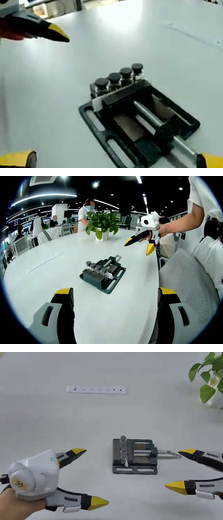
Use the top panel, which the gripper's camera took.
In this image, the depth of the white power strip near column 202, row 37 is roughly 50.0 cm.
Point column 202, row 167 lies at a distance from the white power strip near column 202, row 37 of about 49.0 cm.
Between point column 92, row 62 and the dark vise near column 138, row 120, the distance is 23.0 cm.
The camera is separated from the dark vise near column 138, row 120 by 24.4 cm.
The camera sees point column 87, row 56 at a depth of 46.1 cm.
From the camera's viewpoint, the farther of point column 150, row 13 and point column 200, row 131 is point column 150, row 13.
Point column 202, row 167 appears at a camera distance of 11.8 cm.
